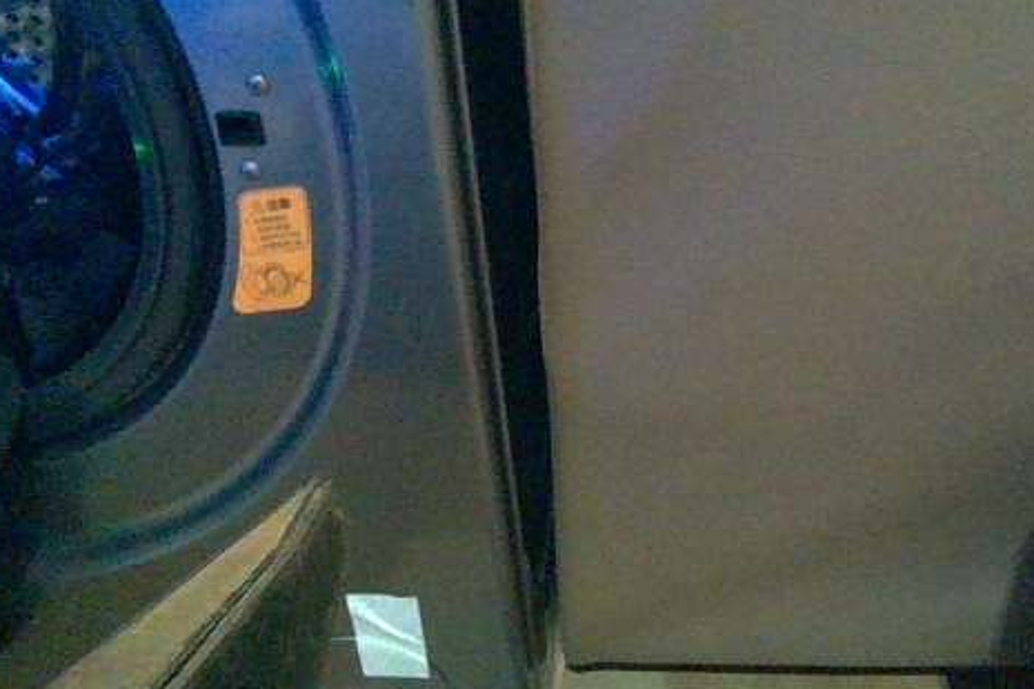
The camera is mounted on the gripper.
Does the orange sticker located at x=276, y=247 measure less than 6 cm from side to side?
Yes.

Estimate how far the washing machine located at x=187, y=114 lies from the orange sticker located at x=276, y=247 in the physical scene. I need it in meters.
Looks like 0.068 m.

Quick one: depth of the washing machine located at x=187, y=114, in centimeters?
It's roughly 37.3 cm from the lens.

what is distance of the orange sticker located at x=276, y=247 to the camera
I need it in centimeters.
Around 40.3 cm.

